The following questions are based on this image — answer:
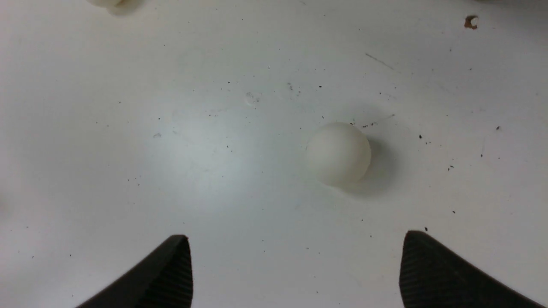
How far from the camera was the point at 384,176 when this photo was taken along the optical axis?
0.25m

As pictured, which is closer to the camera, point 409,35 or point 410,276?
point 410,276

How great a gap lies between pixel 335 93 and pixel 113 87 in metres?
0.18

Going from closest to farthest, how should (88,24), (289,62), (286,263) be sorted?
(286,263) < (289,62) < (88,24)

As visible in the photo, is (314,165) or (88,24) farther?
(88,24)

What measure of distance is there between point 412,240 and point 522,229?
0.16 meters

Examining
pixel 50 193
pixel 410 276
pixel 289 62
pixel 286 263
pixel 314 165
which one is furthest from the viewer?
pixel 50 193

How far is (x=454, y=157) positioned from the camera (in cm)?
24.6

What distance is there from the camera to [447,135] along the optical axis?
0.25m

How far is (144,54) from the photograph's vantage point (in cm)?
32.2

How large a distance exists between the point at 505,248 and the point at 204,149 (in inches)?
8.20

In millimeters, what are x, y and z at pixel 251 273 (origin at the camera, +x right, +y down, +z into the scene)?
(-21, 77, 264)

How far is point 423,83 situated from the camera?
26.0 centimetres

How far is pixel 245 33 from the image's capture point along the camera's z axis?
11.87 inches

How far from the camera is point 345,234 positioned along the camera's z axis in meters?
0.25

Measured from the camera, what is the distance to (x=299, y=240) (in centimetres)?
26.0

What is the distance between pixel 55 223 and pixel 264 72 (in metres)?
0.21

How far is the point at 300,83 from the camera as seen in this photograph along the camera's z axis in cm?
28.2

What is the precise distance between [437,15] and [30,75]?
1.122 feet

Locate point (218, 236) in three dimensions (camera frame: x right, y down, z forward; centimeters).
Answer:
(-4.5, 5.3, 27.5)

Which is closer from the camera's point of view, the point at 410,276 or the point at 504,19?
the point at 410,276

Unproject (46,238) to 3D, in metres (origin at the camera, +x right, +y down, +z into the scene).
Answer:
(-0.188, 0.062, 0.311)

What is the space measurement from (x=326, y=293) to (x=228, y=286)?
67 mm
